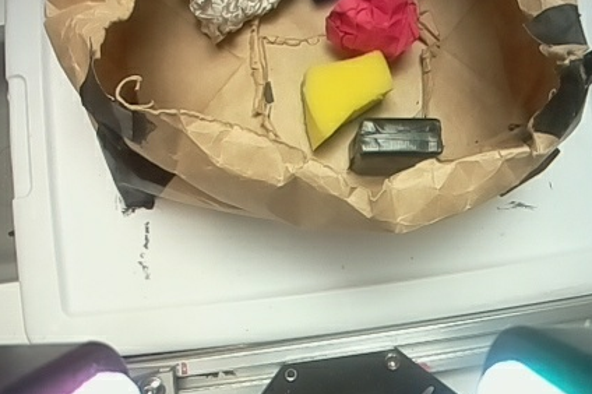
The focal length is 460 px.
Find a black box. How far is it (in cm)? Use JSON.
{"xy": [397, 143], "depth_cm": 25.8}
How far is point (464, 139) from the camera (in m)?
0.295
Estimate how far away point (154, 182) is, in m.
0.266
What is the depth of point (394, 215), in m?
0.190
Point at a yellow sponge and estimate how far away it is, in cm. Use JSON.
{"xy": [341, 98], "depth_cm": 27.2}
